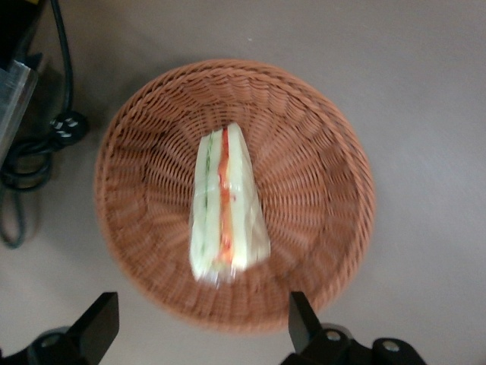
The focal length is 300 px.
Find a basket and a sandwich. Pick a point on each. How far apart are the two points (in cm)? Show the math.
Basket: at (319, 175), depth ≈ 31.9 cm
Sandwich: at (224, 205), depth ≈ 28.2 cm
Gap in the image plane ≈ 10.5 cm
Depth gap = 31.9 − 28.2 = 3.7 cm
Straight-line distance = √(gap in the image plane² + depth gap²) = √(10.5² + 3.7²) = 11.1 cm
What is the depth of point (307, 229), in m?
0.334
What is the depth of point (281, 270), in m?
0.345
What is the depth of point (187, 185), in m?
0.343
